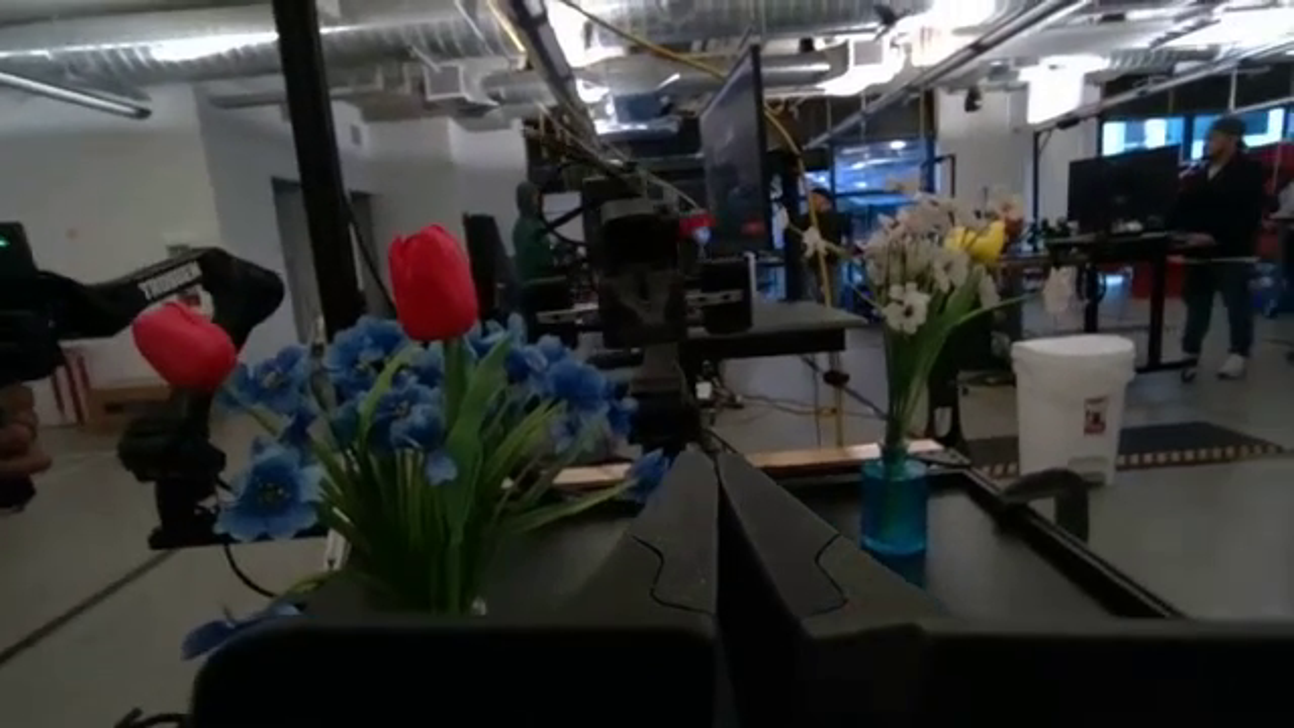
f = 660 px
Operator: If the image is split into two equal columns numbered 0 and 1 from the left, which holds the blue vase, column 1 or column 0?
Robot: column 1
Operator: If the photo were mistakenly rotated 180 degrees and then flipped top-to-bottom, which side of centre would the blue vase be on, right or left?
Robot: left
